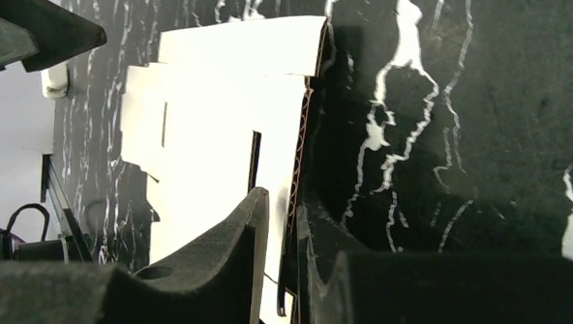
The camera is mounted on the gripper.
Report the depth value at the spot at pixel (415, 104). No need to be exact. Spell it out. one hundred twenty-five millimetres
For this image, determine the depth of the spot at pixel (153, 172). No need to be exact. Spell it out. two hundred ninety-nine millimetres
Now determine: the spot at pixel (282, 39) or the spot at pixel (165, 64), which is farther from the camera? the spot at pixel (165, 64)
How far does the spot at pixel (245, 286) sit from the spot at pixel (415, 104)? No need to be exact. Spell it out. seventy-four millimetres
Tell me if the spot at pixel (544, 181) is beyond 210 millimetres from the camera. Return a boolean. false
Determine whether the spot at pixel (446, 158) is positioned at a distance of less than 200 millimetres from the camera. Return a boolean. true
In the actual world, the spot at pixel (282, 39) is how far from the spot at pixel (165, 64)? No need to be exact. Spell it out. one hundred thirty-five millimetres
